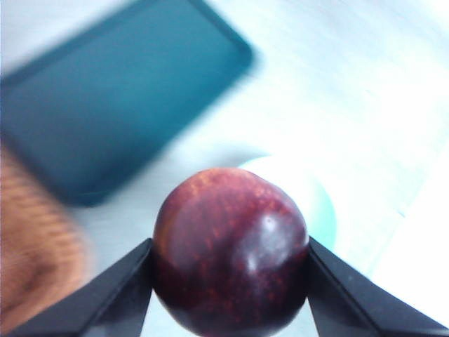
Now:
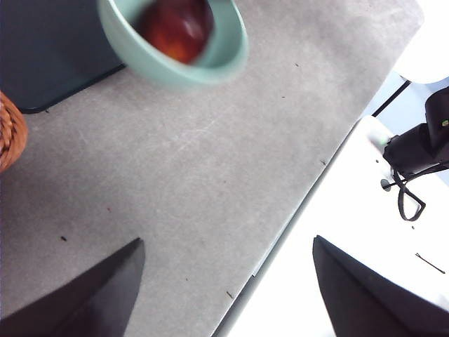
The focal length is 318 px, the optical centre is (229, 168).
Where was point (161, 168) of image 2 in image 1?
hidden
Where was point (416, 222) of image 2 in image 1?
out of view
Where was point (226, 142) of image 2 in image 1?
hidden
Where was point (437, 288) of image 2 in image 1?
out of view
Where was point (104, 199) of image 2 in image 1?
hidden
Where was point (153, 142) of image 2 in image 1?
hidden
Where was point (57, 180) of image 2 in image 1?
hidden
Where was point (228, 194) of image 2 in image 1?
hidden
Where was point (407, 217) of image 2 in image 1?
out of view
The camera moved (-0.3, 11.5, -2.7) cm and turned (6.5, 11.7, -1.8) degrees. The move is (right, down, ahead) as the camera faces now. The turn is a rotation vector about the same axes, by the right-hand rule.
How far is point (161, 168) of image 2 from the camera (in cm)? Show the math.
Match in image 1: hidden, so can't triangulate
Depth by eye ≈ 33.1 cm
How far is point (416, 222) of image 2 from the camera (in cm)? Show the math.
Match in image 1: out of view, so can't triangulate
Depth by eye ≈ 47.3 cm
